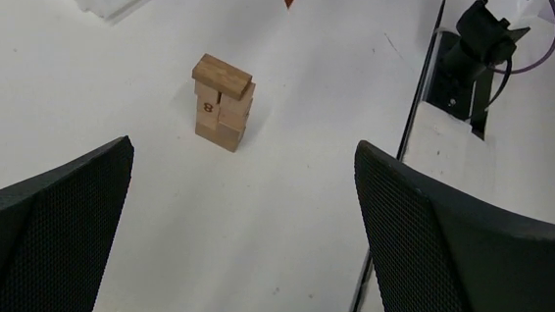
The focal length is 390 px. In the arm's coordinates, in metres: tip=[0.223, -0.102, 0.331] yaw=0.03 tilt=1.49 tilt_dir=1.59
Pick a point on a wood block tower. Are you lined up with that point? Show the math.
Wood block tower: at (224, 88)
Where the gripper would land if lowered straight down: (200, 288)
Offset right in the picture: about 0.002 m
Offset up in the picture: about 0.177 m
Picture right, in the arm's axes = (cos(yaw), sin(yaw)) = (cos(0.03), sin(0.03)) = (1.000, 0.030)
Picture up, in the arm's axes = (-sin(yaw), cos(yaw)) = (-0.030, 1.000)
Move = offset right * picture right + offset up * picture up = 0.002 * (1.000, 0.030) + 0.177 * (-0.030, 1.000) = (-0.003, 0.177) m
Target = tip + move = (0.223, -0.102) + (-0.003, 0.177) = (0.220, 0.075) m
Length of the move = sqrt((-0.003)^2 + 0.177^2) = 0.177 m
Lined up (within 0.02 m)? 0.177 >= 0.02, so no
